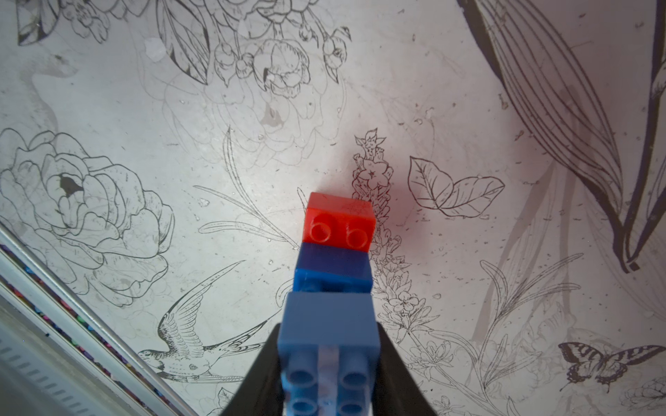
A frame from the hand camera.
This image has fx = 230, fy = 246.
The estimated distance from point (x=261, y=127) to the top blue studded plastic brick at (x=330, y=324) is 11.5 centimeters.
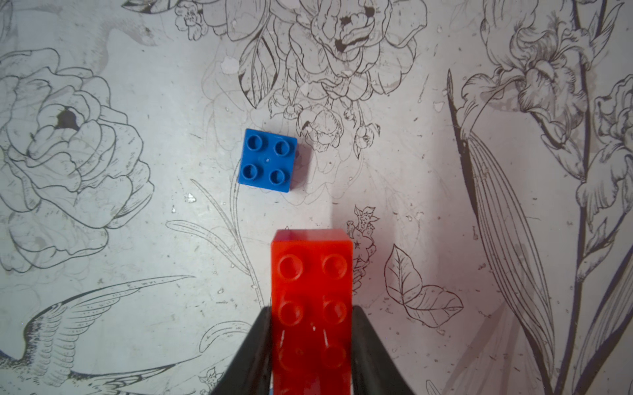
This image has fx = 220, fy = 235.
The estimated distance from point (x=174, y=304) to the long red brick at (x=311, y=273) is 12.9 centimeters.
